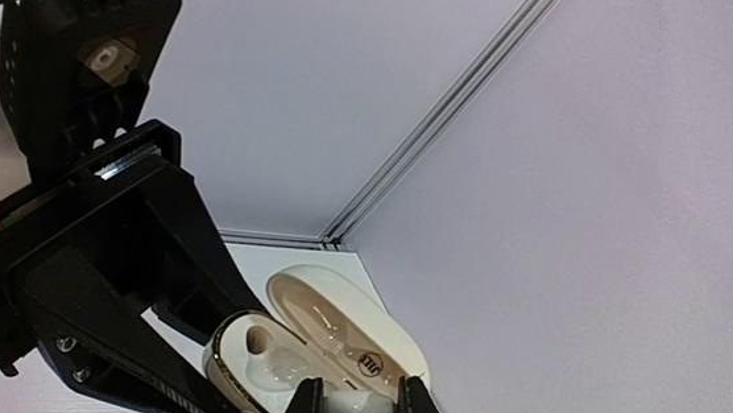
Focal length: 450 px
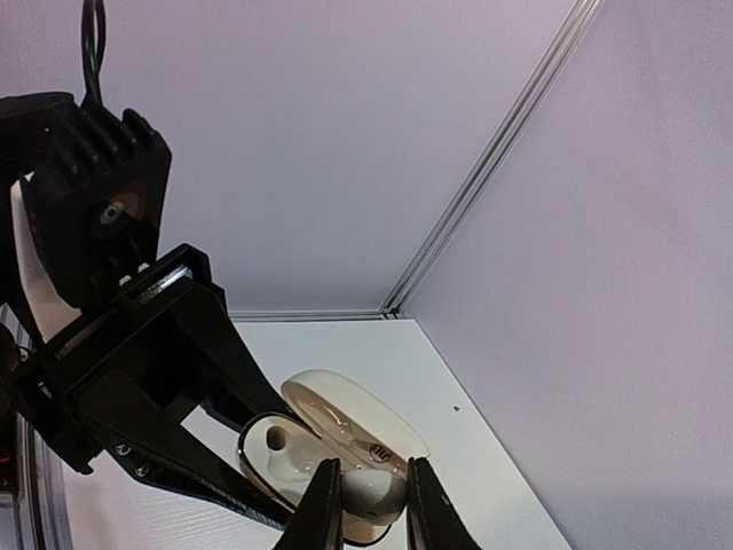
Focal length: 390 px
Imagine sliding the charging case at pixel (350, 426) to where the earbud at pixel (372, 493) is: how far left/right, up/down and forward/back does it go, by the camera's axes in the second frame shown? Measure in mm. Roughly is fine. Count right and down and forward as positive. (+6, +6, -28)
